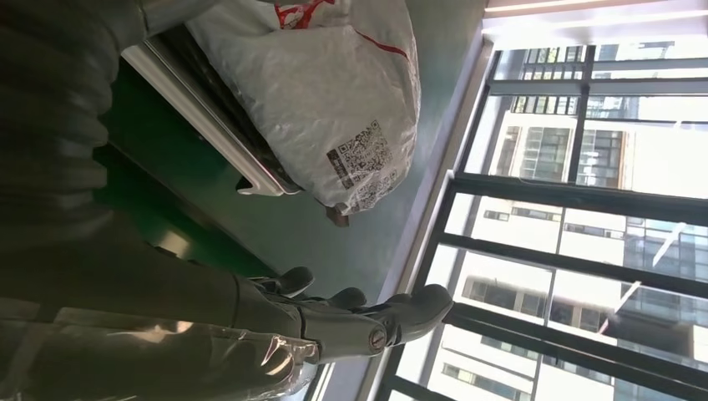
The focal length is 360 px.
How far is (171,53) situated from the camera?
7.46 inches

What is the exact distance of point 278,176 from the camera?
0.27 meters

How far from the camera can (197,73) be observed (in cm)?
20.3

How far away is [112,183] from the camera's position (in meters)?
0.27
